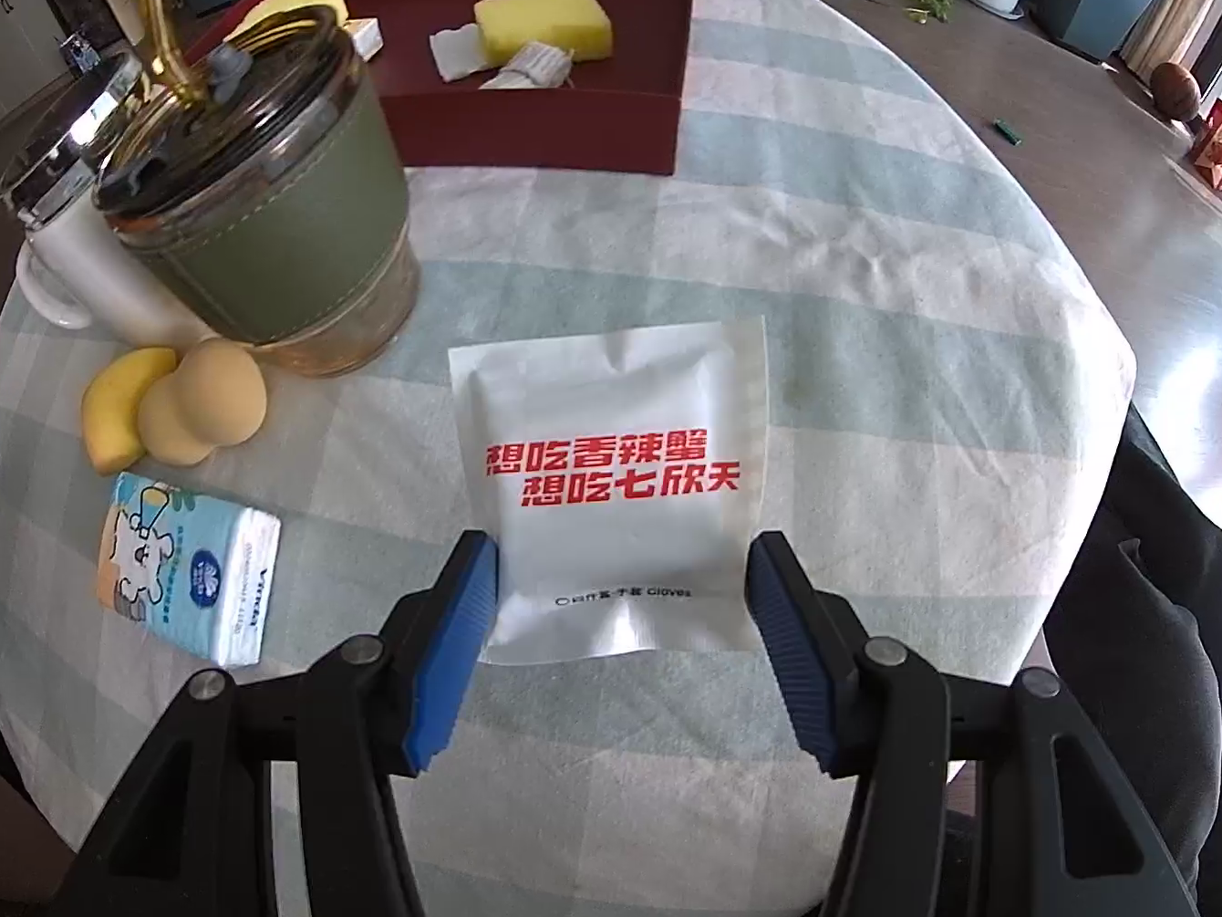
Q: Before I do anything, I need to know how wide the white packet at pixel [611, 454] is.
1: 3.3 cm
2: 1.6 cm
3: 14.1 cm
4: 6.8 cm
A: 4
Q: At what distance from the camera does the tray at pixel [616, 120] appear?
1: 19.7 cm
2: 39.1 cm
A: 1
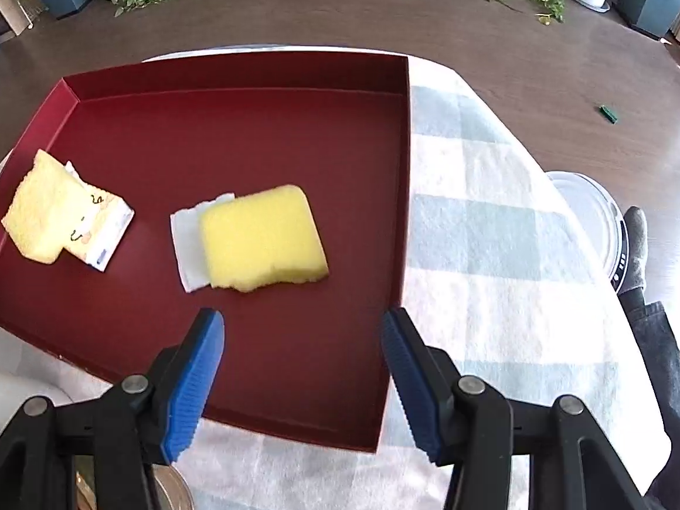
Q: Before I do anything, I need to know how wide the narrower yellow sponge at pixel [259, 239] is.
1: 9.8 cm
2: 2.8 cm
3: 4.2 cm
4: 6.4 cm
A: 4
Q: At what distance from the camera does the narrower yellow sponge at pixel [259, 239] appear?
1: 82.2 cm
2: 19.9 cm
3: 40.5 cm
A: 2
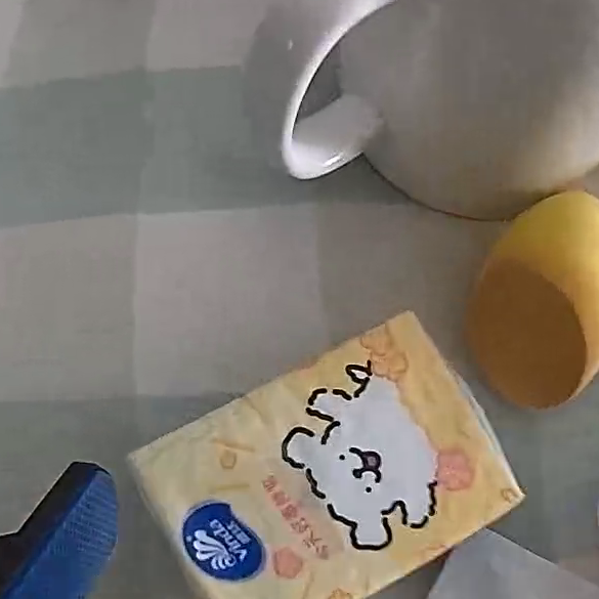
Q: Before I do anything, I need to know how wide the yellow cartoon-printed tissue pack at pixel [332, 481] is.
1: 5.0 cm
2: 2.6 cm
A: 1
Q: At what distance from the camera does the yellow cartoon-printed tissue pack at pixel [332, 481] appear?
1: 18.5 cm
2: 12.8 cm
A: 2
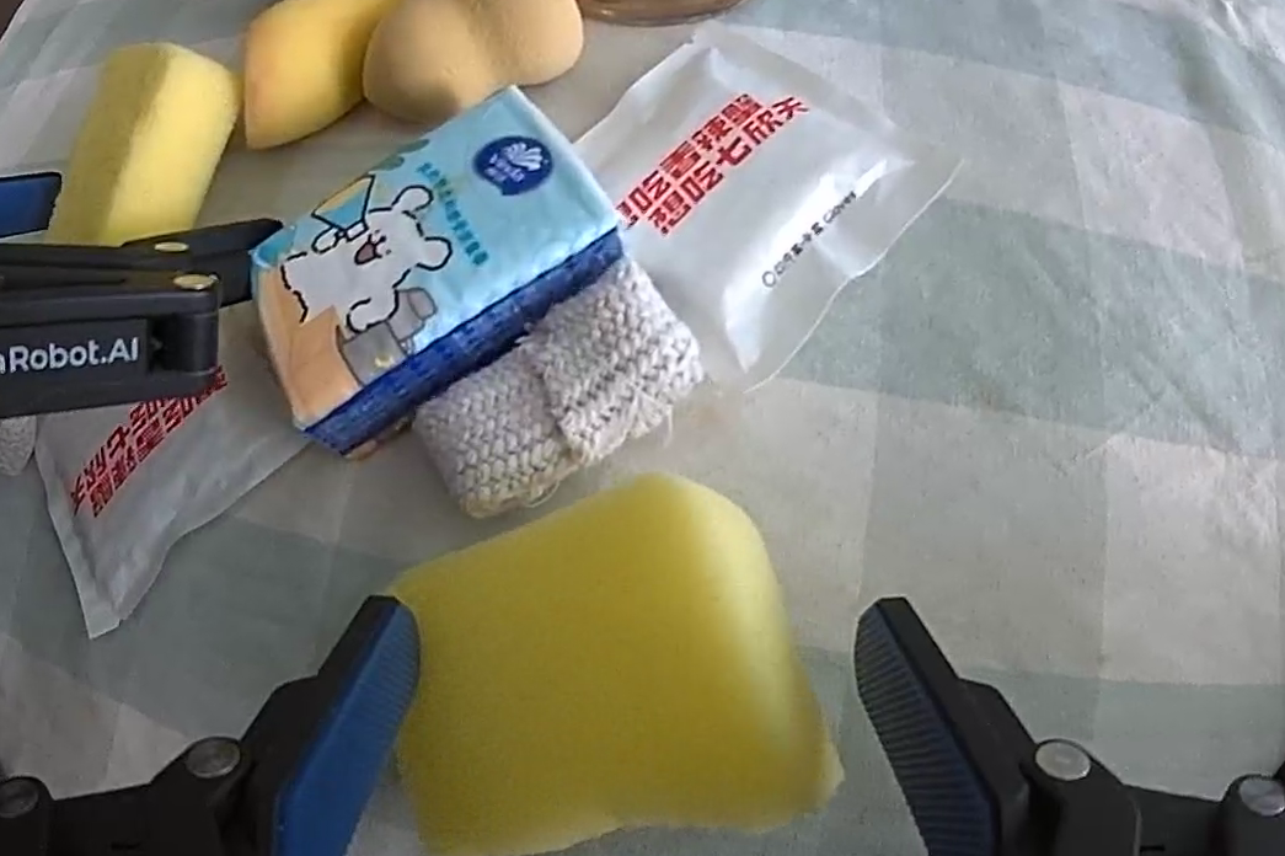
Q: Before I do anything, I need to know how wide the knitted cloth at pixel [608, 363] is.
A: 2.6 cm
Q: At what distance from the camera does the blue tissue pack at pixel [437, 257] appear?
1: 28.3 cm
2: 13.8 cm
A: 2
